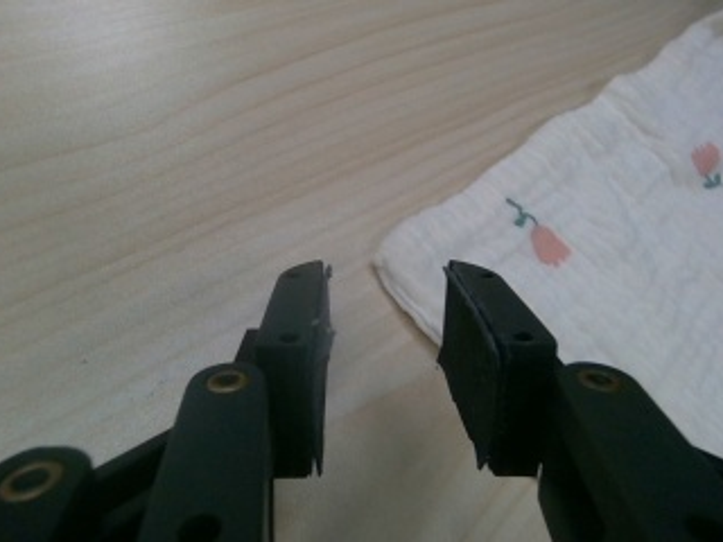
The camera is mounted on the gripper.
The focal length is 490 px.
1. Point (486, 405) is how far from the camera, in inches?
Estimated at 3.1 inches.
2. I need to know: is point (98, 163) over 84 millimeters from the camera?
Yes
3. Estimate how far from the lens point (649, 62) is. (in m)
About 0.248 meters.
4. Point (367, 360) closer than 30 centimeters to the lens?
Yes
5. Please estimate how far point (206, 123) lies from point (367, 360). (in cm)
Around 8.8 centimeters, point to point.
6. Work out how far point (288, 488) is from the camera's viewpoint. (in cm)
I'd estimate 10.9 centimeters.
